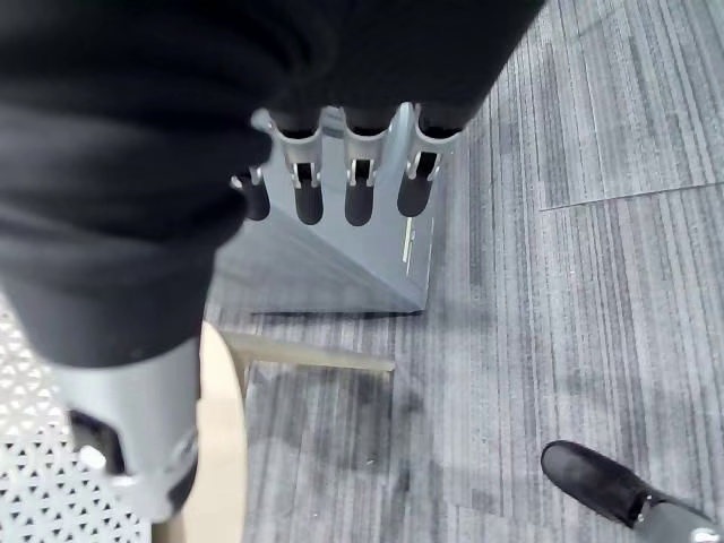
Does the camera see the surface at (x=661, y=341) from a shorter distance than the surface at (x=163, y=396)?
no

What is the distance between the camera and the surface at (x=656, y=206) (cm)?
51.9 cm

am i right that the surface at (x=414, y=328) is further from camera than the surface at (x=112, y=75)
yes

What's the depth to the surface at (x=621, y=328) (cm)?
50.8 cm

